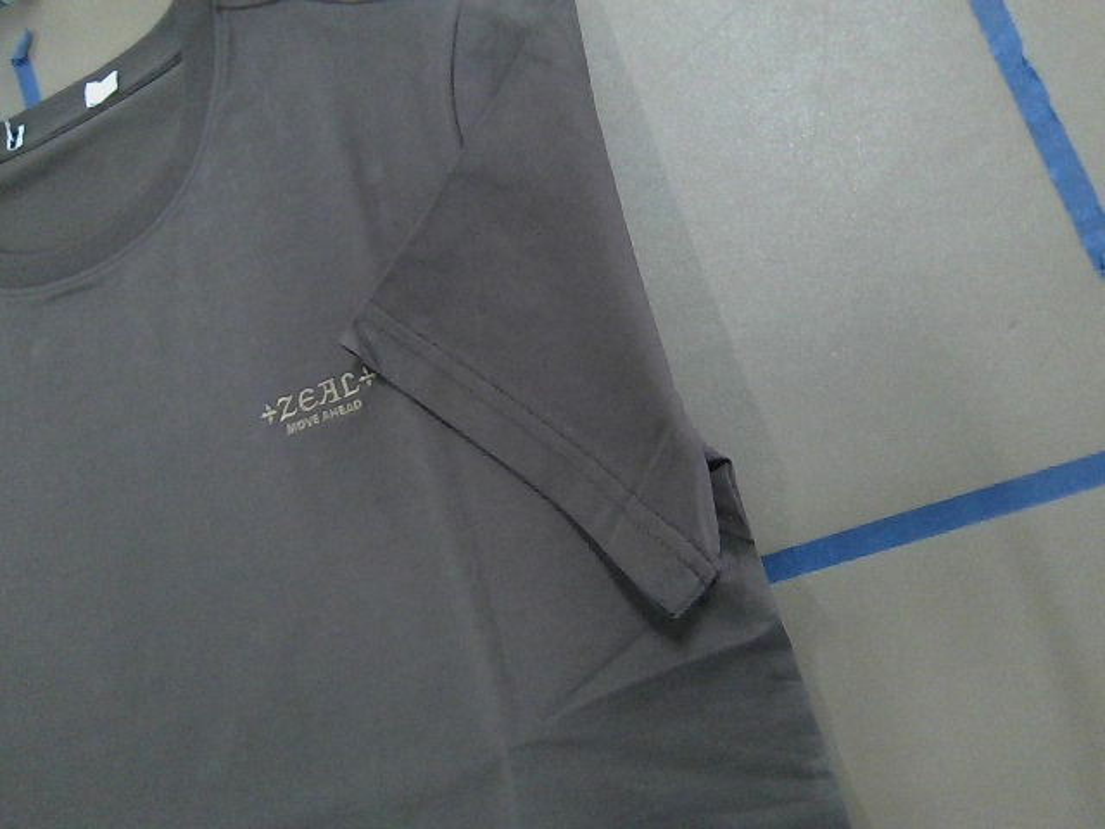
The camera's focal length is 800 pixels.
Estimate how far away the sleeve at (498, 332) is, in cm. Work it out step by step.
Real span ≈ 11.0 cm
Endpoints: (378, 373), (640, 285)
Apparent span = √((640 − 378)² + (373 − 285)²) = 276 px
Depth = focal length × real span ÷ apparent span = 800 × 11.0 ÷ 276 = 31.9 cm
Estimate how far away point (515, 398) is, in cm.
30.6
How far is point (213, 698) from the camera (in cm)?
32.3
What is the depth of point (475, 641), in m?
0.296
